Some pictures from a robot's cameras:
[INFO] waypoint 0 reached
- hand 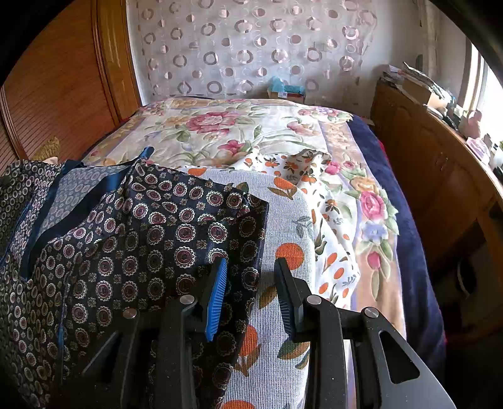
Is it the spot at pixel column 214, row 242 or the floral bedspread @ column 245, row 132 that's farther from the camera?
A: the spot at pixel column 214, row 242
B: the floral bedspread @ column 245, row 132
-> B
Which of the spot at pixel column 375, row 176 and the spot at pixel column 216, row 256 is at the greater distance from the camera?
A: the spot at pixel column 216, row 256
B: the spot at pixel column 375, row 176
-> B
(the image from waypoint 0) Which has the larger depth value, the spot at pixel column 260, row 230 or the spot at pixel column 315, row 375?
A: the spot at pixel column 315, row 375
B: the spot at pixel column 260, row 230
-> B
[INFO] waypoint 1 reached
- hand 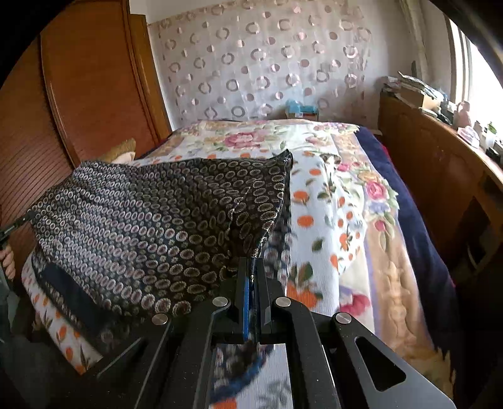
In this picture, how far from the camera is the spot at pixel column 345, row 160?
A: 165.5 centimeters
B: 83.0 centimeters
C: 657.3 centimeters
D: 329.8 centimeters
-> B
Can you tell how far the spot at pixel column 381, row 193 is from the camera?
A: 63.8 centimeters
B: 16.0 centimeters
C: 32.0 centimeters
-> A
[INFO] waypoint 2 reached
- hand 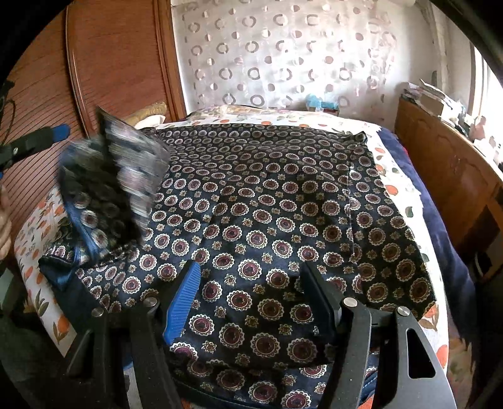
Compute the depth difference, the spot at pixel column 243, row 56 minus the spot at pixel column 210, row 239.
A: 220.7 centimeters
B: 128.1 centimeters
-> B
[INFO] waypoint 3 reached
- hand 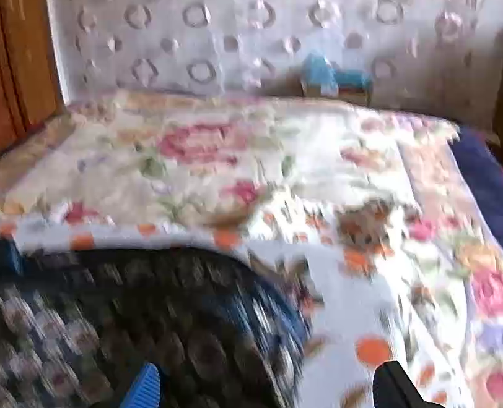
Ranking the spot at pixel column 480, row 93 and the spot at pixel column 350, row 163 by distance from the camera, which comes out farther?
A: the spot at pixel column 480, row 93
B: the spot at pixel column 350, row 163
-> A
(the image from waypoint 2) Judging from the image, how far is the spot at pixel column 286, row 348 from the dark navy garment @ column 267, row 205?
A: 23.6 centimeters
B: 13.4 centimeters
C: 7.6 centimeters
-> B
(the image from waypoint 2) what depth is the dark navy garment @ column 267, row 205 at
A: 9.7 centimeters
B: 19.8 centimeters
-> B
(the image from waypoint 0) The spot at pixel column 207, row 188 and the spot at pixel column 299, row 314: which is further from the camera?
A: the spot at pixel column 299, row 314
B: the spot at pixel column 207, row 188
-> B
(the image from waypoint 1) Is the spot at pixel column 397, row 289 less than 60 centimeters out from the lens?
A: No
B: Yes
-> B
